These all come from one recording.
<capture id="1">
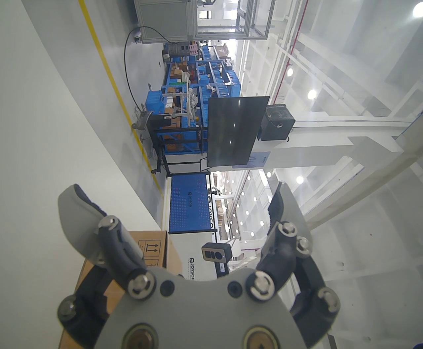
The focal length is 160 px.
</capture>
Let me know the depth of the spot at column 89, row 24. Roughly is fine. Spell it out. One hundred twenty-two centimetres
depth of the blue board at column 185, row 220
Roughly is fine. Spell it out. Three hundred thirty-eight centimetres
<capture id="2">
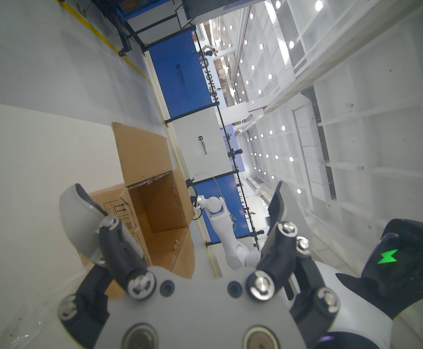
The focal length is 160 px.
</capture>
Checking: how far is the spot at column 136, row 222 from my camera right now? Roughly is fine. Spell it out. Thirty centimetres
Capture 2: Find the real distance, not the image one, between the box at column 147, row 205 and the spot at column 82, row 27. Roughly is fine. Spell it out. Two hundred nine centimetres
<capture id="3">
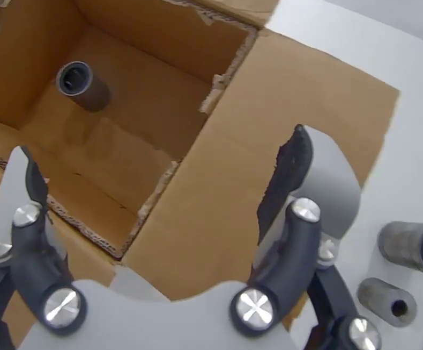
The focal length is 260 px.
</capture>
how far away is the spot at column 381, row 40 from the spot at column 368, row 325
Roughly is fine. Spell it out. Forty-four centimetres
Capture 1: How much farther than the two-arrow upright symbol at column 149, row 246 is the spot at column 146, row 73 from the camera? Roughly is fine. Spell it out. Two hundred forty-nine centimetres
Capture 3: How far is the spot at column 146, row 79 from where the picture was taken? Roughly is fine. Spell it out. Thirty-seven centimetres
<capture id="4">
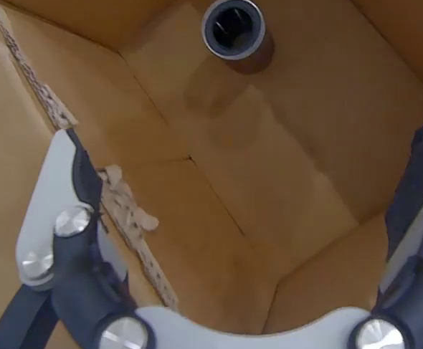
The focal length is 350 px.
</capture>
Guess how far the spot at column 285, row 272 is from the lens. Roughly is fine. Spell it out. Thirty-three centimetres
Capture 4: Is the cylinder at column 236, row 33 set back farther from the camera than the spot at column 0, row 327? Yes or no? Yes
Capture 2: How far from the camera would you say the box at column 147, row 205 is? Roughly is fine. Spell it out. Sixty-one centimetres
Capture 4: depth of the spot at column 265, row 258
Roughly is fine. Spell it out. Thirty-three centimetres
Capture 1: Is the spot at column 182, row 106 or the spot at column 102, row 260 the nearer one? The spot at column 102, row 260
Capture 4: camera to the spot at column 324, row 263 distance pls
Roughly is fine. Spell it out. Twenty-eight centimetres
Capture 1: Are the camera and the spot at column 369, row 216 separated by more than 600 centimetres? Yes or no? No
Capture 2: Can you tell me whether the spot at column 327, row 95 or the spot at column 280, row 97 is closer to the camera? The spot at column 327, row 95
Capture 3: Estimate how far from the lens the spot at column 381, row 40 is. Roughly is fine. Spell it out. Thirty-eight centimetres
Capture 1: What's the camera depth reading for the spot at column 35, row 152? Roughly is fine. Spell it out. Twenty-one centimetres
